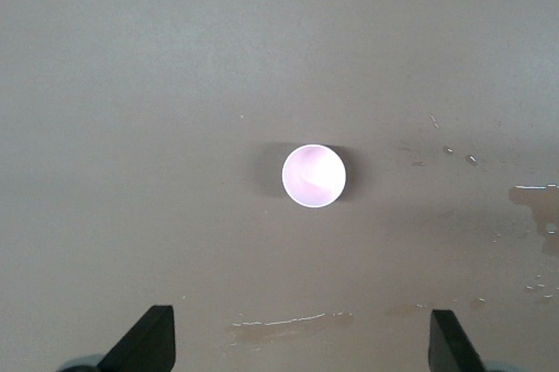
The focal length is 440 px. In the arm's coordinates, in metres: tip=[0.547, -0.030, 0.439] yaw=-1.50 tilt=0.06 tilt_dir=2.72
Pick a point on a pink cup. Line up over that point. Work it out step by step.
Pink cup: pixel (313, 170)
Where the gripper would land: (331, 173)
Error right in the picture ≈ -0.025 m
Error up in the picture ≈ 0.002 m
Picture right, in the arm's axes = (cos(yaw), sin(yaw)) = (cos(-1.50), sin(-1.50)) = (0.071, -0.997)
Picture up, in the arm's axes = (-sin(yaw), cos(yaw)) = (0.997, 0.071)
Move = error right × picture right + error up × picture up = -0.025 × (0.071, -0.997) + 0.002 × (0.997, 0.071) = (0.000, 0.025) m
New position = tip + move = (0.547, -0.030) + (0.000, 0.025) = (0.547, -0.005) m
Distance to move = √(0.000² + 0.025²) = 0.025 m
Lined up before the move (within 0.02 m)? 0.025 ≥ 0.02, so no
